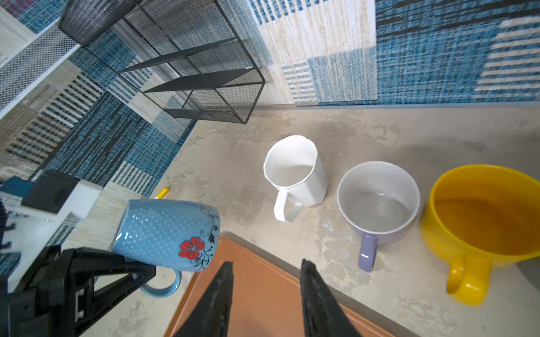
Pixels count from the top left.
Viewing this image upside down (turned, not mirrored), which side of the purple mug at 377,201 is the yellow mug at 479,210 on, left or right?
left
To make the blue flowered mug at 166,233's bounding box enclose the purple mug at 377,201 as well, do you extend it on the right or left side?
right
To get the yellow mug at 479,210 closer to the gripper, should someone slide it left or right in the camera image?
left
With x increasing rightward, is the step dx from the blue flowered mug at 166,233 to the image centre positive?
yes
